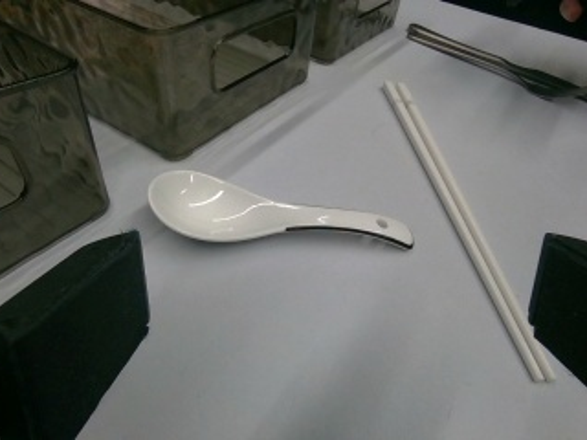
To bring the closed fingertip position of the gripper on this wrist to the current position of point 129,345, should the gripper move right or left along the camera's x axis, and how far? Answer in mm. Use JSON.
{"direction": "left", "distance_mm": 47}

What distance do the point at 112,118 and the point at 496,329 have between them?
24.4 cm

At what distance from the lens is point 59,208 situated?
0.181 m

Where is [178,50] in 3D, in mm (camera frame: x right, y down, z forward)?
(-56, -83, 196)

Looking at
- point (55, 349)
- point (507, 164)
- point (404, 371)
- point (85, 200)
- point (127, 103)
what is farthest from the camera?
point (507, 164)

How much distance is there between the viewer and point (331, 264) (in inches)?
7.84

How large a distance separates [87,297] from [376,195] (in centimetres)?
19.2

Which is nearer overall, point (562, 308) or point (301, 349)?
point (562, 308)

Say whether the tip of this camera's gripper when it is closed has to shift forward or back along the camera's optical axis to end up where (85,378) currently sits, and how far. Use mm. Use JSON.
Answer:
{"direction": "back", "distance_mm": 43}

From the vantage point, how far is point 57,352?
0.211 ft

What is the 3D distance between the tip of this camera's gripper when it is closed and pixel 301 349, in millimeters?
72

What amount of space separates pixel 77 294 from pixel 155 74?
0.525 ft

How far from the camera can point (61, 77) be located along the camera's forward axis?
15.3cm

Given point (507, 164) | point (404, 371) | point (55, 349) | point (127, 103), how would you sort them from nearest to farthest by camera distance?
point (55, 349), point (404, 371), point (127, 103), point (507, 164)

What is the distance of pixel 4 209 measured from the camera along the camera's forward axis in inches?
6.29

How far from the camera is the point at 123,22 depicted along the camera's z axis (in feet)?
0.627

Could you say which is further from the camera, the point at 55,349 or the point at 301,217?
the point at 301,217

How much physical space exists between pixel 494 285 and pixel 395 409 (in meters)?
0.088

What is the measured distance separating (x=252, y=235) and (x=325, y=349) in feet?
0.214

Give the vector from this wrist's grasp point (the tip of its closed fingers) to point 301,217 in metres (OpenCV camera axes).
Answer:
(-0.008, -0.009, 0.095)

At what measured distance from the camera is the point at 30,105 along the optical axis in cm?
14.9

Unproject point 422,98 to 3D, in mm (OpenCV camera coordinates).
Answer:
(108, -102, 329)

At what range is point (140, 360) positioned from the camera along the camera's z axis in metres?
0.157

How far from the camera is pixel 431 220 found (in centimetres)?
23.0

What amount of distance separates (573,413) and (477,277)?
69mm

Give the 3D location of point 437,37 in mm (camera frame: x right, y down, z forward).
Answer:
(150, -190, 408)

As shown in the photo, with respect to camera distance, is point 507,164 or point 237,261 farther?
point 507,164
